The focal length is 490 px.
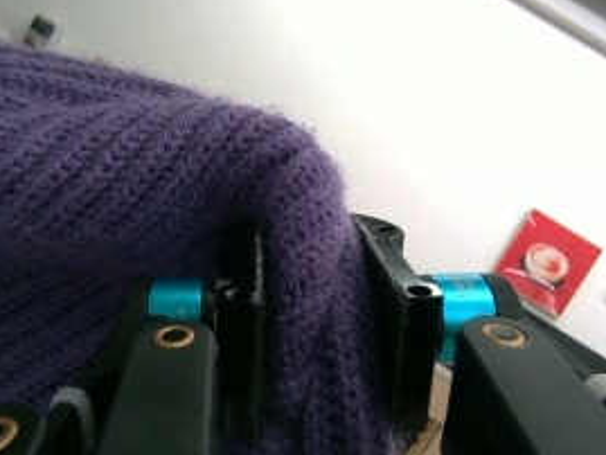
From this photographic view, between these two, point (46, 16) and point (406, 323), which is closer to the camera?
point (406, 323)

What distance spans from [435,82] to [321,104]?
74.4 centimetres

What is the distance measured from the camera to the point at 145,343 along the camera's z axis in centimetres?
6.4

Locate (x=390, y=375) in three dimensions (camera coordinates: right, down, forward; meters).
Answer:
(0.014, 0.024, 0.081)

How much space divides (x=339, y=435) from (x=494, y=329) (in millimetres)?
29

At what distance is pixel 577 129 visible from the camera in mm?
3269

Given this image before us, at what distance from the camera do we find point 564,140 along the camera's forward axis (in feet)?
10.71

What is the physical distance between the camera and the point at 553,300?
3226 millimetres

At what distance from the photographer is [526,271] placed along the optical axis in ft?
10.58

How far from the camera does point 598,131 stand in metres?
3.27

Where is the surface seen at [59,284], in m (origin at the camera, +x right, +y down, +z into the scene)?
(-0.049, 0.012, 0.094)

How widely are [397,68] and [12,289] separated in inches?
132.56

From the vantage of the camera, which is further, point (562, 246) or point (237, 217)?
point (562, 246)

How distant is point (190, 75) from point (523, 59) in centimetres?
213.7

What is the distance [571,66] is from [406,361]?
12.326 feet

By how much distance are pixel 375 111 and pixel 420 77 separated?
0.36 meters

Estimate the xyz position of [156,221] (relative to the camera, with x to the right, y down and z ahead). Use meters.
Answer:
(-0.027, -0.001, 0.086)

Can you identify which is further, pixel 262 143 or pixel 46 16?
pixel 46 16

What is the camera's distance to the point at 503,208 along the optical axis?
10.609 feet

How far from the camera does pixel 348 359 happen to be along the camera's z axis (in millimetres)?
82

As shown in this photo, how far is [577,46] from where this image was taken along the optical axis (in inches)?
129.47
